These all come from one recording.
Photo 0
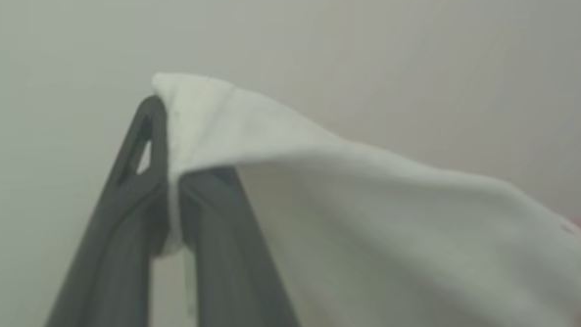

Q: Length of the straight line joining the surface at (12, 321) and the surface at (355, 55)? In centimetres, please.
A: 27
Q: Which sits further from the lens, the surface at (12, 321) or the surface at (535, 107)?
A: surface at (535, 107)
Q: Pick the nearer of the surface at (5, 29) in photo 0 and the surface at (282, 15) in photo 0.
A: surface at (5, 29) in photo 0
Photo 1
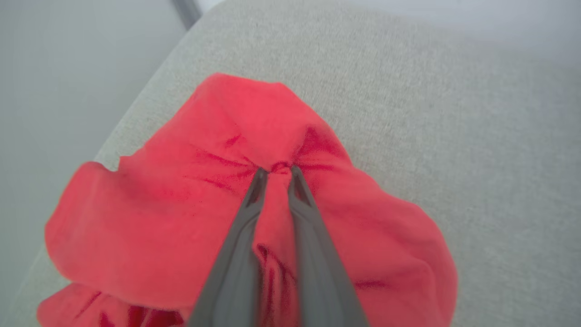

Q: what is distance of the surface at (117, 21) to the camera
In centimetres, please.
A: 43
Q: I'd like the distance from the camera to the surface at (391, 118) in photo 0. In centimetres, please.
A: 32
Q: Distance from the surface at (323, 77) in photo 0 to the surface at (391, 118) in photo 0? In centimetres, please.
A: 5
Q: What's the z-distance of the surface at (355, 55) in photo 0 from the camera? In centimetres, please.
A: 30
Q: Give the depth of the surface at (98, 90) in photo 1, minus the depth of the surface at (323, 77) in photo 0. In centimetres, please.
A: 15
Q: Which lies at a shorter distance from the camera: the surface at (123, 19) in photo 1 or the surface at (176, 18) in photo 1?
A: surface at (123, 19) in photo 1
